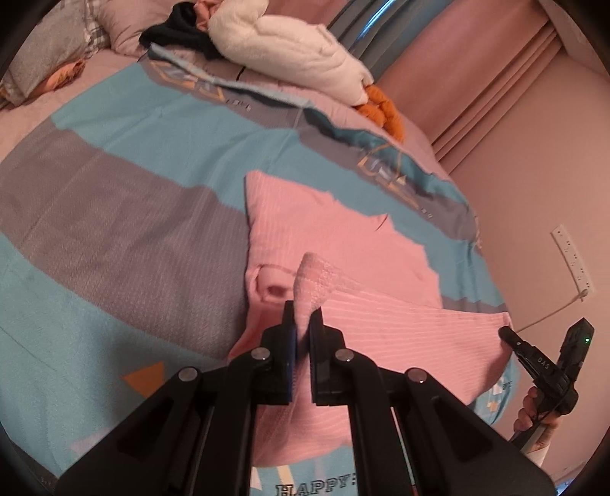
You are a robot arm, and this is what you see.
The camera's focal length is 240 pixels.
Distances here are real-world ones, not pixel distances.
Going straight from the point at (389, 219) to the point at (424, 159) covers 69.8 cm.
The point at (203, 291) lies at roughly 18.8 cm from the camera.
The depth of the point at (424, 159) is 90.5 cm.
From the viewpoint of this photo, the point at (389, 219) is 43.1 cm away.
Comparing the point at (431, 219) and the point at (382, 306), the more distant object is the point at (431, 219).
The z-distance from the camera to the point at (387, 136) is 60.4 cm.
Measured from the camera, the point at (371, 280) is 31.0 cm away.
